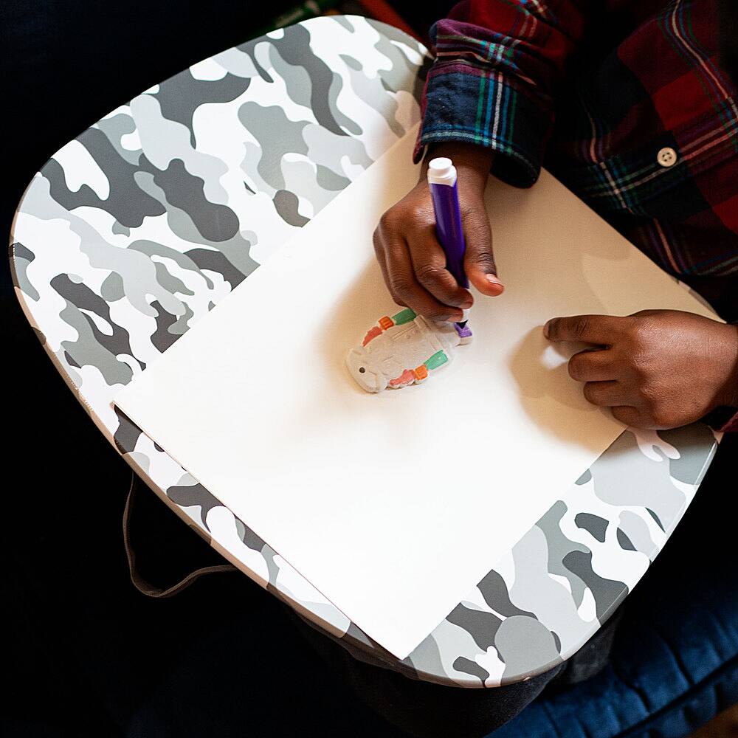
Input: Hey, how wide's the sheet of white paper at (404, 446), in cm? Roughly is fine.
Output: 22 centimetres
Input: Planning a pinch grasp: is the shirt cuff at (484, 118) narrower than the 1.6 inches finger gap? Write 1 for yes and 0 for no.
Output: 0
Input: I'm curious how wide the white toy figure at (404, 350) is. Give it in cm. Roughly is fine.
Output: 4 centimetres
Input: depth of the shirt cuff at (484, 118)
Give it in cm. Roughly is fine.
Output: 74 centimetres
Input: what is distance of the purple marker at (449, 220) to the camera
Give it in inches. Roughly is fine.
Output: 26 inches
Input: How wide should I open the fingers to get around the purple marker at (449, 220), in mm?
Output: 14 millimetres
